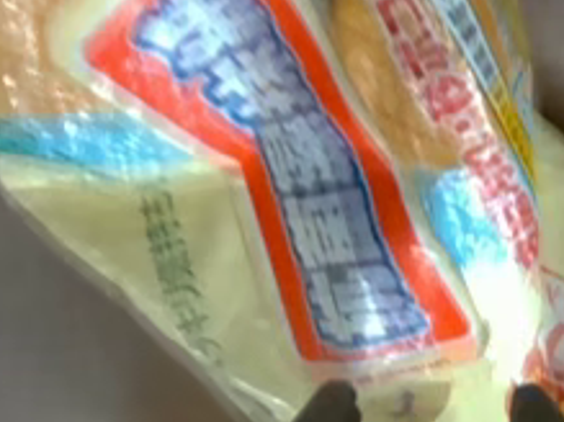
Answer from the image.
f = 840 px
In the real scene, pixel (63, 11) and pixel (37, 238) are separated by 0.087 m, point to point.
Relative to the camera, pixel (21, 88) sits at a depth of 0.146 m.
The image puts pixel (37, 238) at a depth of 0.213 m.
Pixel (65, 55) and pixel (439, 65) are 0.060 m apart.
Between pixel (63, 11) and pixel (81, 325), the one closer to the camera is pixel (63, 11).
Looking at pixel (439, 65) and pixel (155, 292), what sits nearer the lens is pixel (439, 65).
